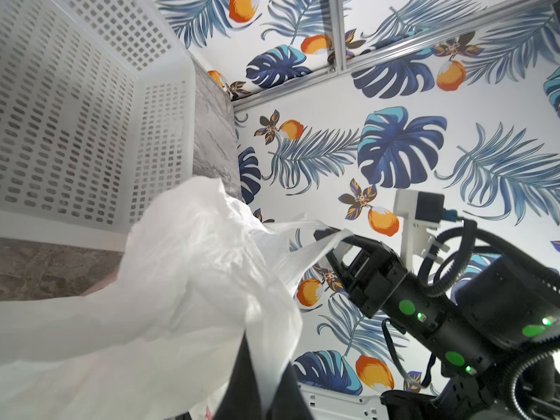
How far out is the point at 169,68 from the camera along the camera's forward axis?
41.5cm

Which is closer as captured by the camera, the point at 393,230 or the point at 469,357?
the point at 469,357

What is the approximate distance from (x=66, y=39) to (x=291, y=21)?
1.690ft

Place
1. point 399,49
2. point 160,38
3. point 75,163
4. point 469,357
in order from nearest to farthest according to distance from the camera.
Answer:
point 469,357 → point 75,163 → point 160,38 → point 399,49

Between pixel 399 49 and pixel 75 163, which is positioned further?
pixel 399 49

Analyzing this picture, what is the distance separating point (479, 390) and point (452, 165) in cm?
58.3

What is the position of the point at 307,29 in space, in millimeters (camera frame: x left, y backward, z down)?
(-75, -640, -472)

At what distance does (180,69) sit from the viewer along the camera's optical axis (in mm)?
418

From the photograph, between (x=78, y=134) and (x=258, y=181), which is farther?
(x=258, y=181)

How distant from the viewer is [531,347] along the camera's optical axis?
22.8cm

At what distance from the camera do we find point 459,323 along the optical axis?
25.8 centimetres

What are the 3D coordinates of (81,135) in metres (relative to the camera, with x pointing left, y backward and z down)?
(0.278, -0.306, -0.098)

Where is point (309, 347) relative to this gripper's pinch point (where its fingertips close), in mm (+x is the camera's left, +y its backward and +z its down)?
(-94, -660, 353)

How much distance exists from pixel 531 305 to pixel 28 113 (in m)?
0.541

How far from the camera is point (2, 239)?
0.220m

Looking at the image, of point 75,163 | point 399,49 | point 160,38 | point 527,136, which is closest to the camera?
point 75,163

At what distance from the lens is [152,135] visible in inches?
15.10

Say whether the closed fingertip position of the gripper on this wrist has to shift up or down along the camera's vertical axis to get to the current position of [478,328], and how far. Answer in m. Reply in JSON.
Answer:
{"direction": "down", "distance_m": 0.062}

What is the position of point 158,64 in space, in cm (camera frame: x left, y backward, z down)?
(22.4, -40.6, -25.0)

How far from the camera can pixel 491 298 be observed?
0.242m

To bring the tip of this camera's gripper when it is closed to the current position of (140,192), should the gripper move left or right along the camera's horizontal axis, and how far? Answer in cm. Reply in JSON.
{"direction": "left", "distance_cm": 21.4}

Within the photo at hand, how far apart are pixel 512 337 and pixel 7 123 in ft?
1.769

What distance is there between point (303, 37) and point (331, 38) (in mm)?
84

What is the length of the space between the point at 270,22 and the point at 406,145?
1.657 feet

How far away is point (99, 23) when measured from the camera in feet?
1.072

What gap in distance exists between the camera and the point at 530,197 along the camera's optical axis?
24.54 inches

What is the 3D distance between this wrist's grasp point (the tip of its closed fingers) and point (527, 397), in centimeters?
29.2
